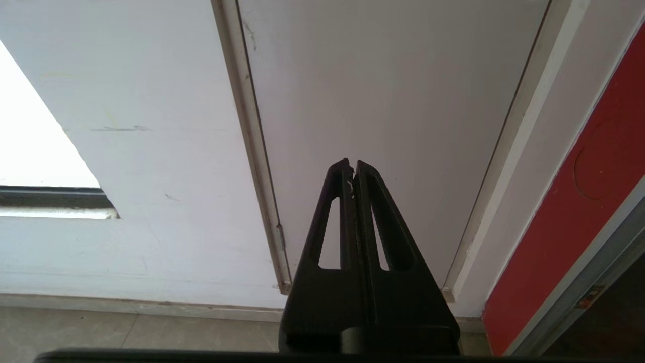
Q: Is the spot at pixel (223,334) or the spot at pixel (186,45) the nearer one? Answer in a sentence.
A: Looking at the spot at pixel (223,334) and the spot at pixel (186,45), what sits nearer the lens is the spot at pixel (186,45).
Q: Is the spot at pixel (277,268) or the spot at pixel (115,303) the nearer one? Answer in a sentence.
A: Looking at the spot at pixel (277,268) and the spot at pixel (115,303), what sits nearer the lens is the spot at pixel (277,268).
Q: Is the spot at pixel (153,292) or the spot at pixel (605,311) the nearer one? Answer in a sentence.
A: Looking at the spot at pixel (153,292) and the spot at pixel (605,311), what sits nearer the lens is the spot at pixel (605,311).
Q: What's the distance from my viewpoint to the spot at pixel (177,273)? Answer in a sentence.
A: The z-distance from the camera to the spot at pixel (177,273) is 109.2 centimetres.
